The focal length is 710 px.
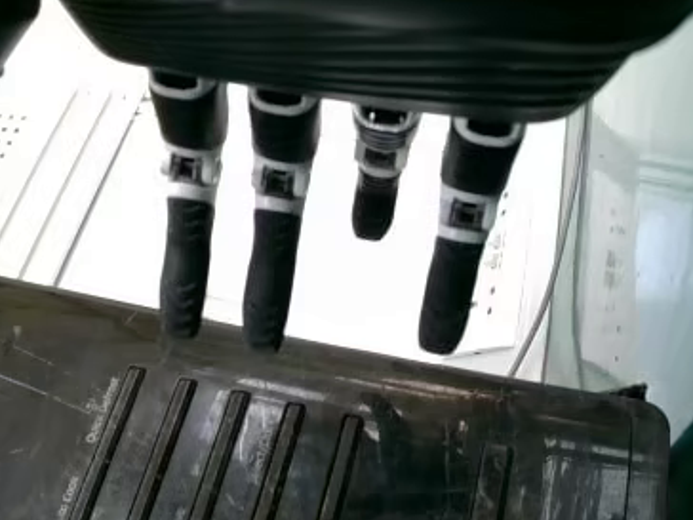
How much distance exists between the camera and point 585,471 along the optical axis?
18.6cm

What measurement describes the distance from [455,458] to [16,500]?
12.6cm

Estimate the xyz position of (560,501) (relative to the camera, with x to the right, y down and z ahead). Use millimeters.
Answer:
(58, 66, 181)

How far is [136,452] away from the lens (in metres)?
0.194

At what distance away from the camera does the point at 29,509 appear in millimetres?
184

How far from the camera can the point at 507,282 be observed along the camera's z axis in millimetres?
708

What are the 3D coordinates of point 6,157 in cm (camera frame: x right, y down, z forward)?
(-45.4, -13.8, 88.6)

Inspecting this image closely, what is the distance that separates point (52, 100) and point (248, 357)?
2.874 feet

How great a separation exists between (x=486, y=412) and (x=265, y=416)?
6.3cm

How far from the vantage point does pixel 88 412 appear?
0.200 metres

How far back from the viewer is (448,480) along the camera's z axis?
7.36 inches

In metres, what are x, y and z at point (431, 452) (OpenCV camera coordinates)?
(0.023, 0.053, 0.192)

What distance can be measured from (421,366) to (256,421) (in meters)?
0.052

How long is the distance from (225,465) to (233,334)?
4.2cm

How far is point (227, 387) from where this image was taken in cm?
20.5

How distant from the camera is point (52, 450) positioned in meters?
0.194

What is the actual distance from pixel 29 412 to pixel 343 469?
0.096 m

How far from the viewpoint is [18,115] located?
93.3cm
